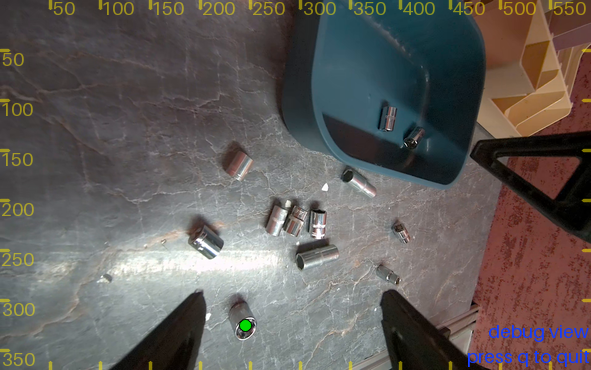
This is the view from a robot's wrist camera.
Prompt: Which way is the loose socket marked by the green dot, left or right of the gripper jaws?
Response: left

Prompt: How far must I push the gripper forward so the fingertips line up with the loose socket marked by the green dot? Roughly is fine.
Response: about 45 millimeters

